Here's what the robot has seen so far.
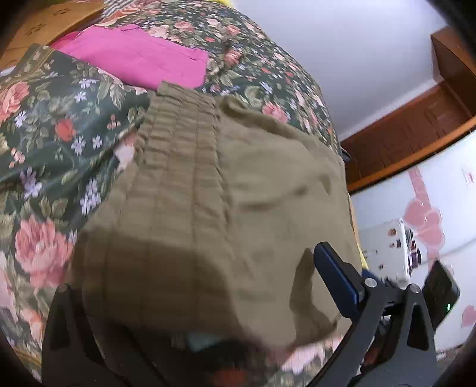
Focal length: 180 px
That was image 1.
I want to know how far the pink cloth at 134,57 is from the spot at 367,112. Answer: It comes to 2451 mm.
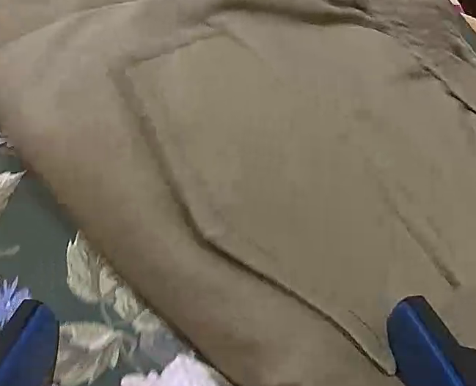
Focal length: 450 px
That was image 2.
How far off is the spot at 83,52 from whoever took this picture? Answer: Maybe 141 mm.
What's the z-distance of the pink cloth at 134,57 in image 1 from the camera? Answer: Its depth is about 170 mm.
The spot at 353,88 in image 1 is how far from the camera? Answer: Approximately 1438 mm.
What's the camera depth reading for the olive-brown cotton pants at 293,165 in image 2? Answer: Looks like 122 mm.
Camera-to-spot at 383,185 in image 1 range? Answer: 1083 mm.
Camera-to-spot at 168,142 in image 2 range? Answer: About 122 mm.
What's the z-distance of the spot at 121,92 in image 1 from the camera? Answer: 140 mm or so.
